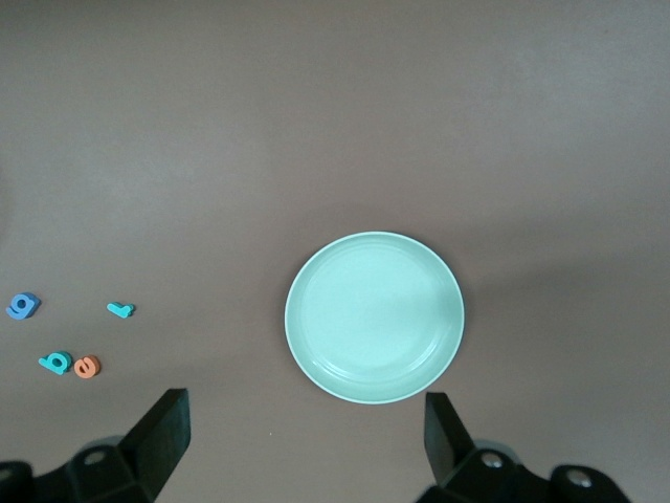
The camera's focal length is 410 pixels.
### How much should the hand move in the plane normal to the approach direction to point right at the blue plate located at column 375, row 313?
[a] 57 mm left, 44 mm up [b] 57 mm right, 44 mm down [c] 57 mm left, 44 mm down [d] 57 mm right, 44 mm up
b

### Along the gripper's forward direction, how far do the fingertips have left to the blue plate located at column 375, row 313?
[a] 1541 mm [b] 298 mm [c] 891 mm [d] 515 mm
b

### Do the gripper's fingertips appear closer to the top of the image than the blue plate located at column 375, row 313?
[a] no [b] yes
a

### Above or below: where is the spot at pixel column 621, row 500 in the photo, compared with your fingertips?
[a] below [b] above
a

